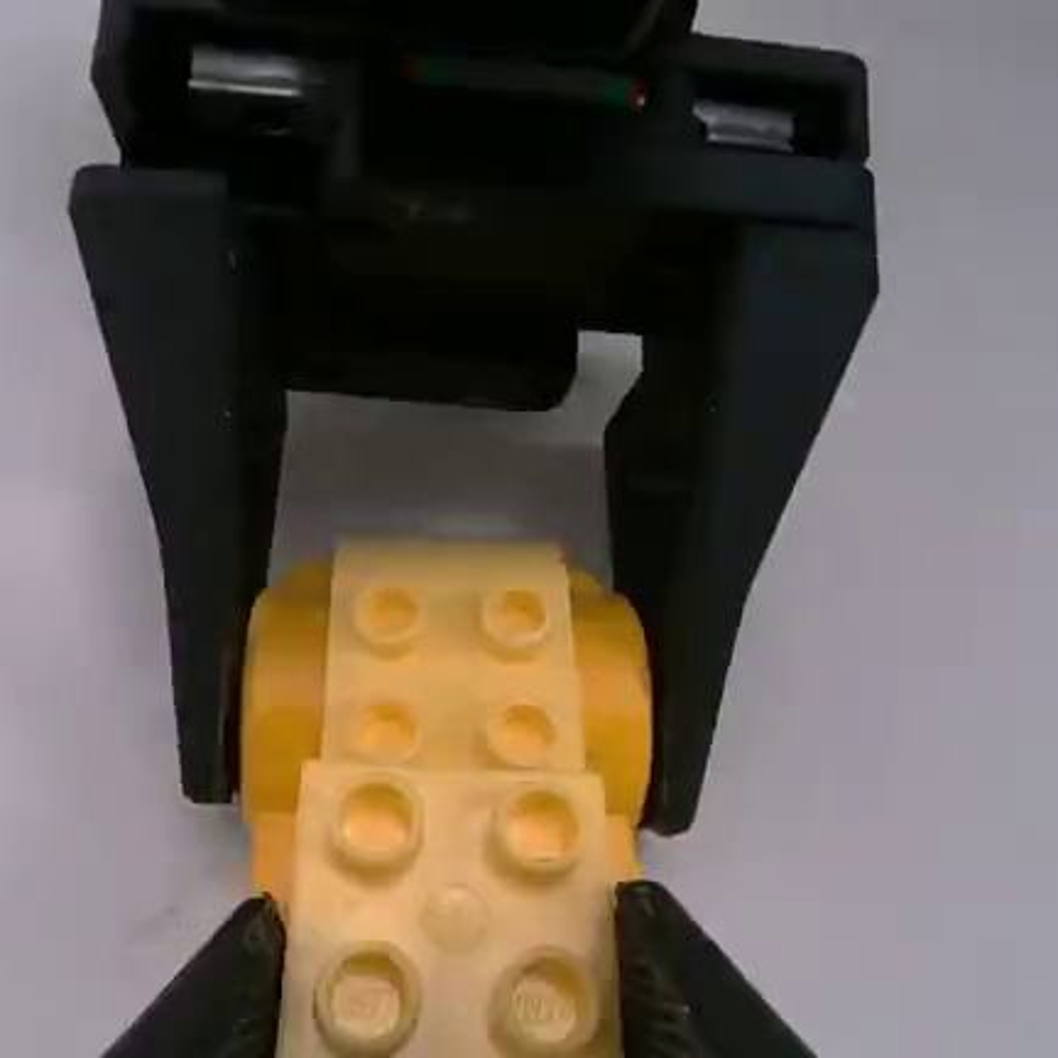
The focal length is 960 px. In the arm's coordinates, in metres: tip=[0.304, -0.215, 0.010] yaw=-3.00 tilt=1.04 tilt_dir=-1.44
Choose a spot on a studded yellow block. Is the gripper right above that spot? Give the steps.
Studded yellow block: at (446, 1046)
Where the gripper would land: (454, 944)
Offset right in the image ≈ -0.001 m
Offset up in the image ≈ -0.010 m
Image right, in the arm's axes = (cos(yaw), sin(yaw)) = (cos(-3.00), sin(-3.00)) = (-0.990, -0.141)
Image up, in the arm's axes = (-sin(yaw), cos(yaw)) = (0.141, -0.990)
Move = offset right × image right + offset up × image up = -0.001 × (-0.990, -0.141) + (-0.010) × (0.141, -0.990) = (0.000, 0.010) m
Target = tip + move = (0.304, -0.215) + (0.000, 0.010) = (0.304, -0.205) m
Length of the move = √(0.000² + 0.010²) = 0.010 m
Lined up (within 0.02 m)? 0.010 < 0.02, so yes
